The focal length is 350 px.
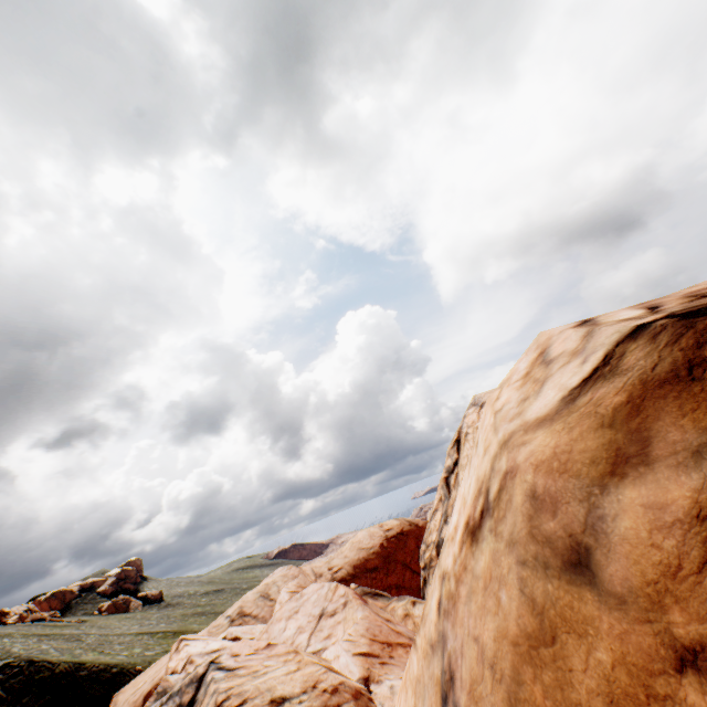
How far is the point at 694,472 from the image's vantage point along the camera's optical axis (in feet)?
3.96

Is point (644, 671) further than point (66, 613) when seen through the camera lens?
No

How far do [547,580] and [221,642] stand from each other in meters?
17.8

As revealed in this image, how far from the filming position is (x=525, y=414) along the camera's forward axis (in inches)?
83.7

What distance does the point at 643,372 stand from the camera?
4.80ft

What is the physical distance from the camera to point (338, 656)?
37.9 feet

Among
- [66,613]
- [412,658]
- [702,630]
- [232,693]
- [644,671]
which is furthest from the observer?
[66,613]

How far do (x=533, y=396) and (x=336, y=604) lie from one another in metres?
17.2

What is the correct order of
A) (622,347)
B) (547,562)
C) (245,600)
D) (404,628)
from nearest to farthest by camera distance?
(547,562)
(622,347)
(404,628)
(245,600)

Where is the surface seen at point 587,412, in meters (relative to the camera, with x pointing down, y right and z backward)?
(0.27, 1.06, -1.60)

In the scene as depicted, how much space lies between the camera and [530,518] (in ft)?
5.41

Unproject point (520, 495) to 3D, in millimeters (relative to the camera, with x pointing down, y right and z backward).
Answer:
(698, 823, -1737)

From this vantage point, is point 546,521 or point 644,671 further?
point 546,521

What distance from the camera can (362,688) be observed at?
9984mm

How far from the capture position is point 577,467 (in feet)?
4.98

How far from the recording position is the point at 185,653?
46.4ft

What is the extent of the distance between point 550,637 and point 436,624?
1.63m

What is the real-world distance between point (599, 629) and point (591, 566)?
0.21 m

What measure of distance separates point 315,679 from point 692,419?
1262 centimetres

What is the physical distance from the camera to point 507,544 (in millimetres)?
1803

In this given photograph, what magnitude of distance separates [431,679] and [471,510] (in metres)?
1.41

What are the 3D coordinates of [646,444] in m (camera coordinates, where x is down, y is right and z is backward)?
(0.35, 1.12, -1.35)

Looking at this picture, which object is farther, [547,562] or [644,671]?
[547,562]
